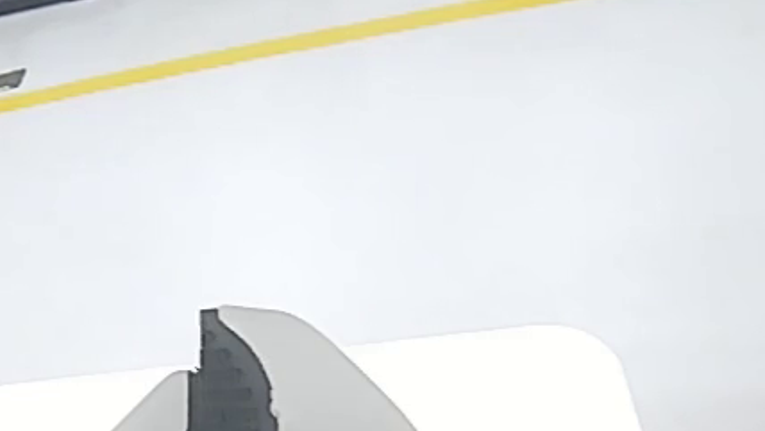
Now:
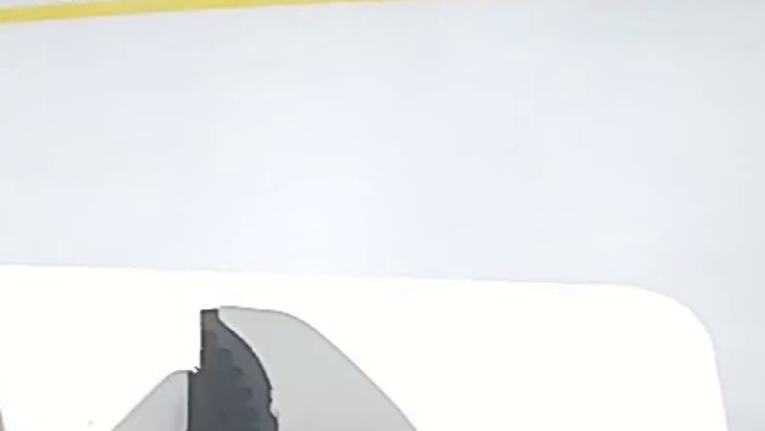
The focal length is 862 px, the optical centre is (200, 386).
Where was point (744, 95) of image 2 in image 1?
[651, 90]
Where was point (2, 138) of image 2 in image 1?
out of view
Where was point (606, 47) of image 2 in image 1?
[514, 64]
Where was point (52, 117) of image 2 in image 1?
out of view
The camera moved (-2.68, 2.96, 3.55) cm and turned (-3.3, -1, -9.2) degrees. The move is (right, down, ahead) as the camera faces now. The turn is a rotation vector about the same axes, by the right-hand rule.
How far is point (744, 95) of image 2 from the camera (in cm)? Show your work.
Match in image 1: (651, 90)
Lens distortion: too large to triangulate
Depth by eye ≈ 168.8 cm
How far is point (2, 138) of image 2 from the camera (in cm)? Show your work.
Match in image 1: out of view, so can't triangulate
Depth by eye ≈ 200.8 cm
